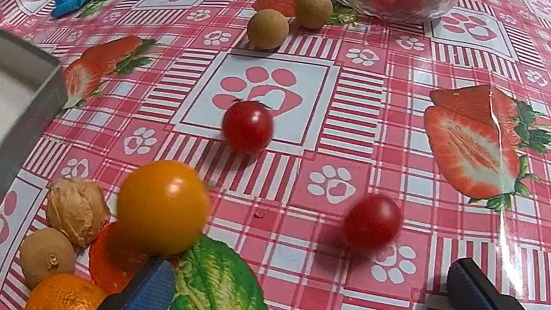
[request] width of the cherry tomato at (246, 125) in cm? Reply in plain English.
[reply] Close to 2.2 centimeters.
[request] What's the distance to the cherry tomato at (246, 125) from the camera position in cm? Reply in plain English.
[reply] 13.2 centimeters or so.
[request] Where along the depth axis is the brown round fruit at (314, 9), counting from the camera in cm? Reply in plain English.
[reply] Close to 19.6 centimeters.
